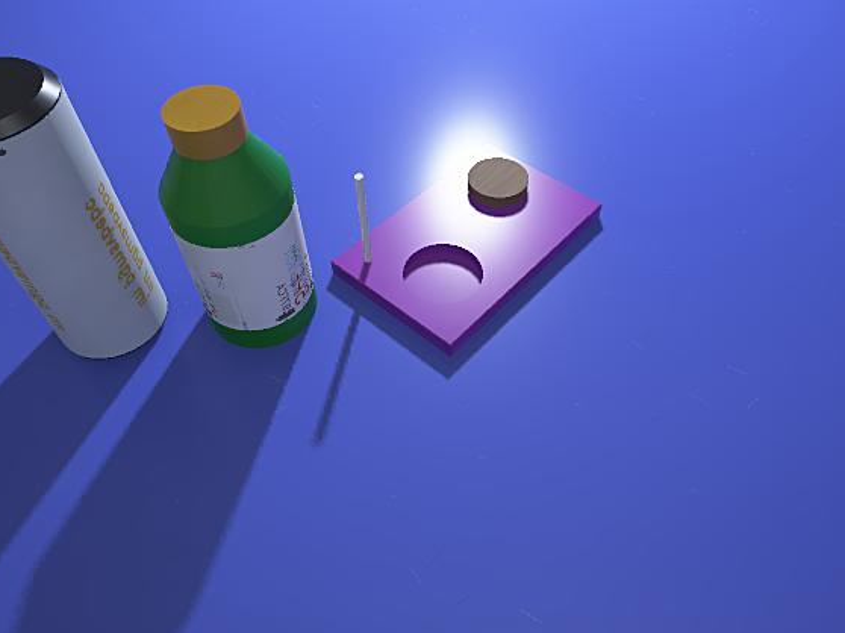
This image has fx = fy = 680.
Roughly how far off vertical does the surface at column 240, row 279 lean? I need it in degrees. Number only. 0
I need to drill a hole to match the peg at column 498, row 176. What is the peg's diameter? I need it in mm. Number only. 35
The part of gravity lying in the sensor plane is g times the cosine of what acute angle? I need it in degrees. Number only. 52
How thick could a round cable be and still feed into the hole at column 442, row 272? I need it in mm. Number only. 42
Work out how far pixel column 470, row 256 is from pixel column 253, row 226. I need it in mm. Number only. 129
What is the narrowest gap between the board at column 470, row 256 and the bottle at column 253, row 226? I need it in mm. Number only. 13
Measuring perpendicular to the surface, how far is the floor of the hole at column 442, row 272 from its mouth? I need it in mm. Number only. 7
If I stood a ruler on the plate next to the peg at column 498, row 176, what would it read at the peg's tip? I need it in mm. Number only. 7
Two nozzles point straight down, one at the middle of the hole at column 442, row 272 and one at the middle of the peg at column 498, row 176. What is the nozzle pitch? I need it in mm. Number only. 74
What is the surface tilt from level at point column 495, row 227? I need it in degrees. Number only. 0
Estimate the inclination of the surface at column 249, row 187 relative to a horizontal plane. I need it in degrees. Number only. 58
